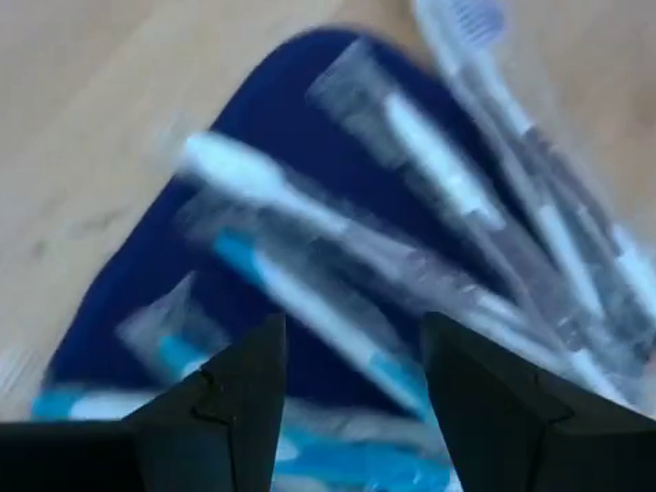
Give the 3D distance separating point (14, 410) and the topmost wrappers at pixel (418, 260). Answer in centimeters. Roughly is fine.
~13 cm.
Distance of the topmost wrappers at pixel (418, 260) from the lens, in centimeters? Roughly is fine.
~15 cm.
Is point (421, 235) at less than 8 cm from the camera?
No.
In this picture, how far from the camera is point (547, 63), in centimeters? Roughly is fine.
~19 cm.
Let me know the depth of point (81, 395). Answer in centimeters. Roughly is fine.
~12 cm.
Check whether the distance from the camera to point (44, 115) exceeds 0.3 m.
No.
